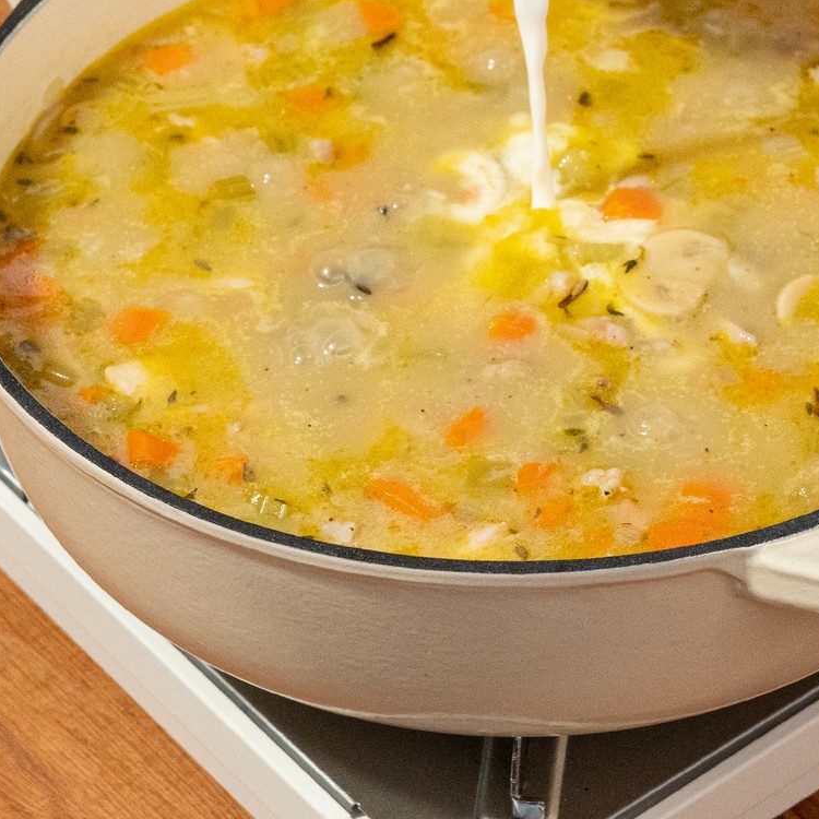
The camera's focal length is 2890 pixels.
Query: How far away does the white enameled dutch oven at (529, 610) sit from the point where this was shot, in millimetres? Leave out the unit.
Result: 656
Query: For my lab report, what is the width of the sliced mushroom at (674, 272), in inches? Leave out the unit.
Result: 1.3
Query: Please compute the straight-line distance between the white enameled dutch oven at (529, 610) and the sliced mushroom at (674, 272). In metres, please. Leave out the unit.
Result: 0.190
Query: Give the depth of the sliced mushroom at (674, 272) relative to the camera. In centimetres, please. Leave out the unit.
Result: 82.6
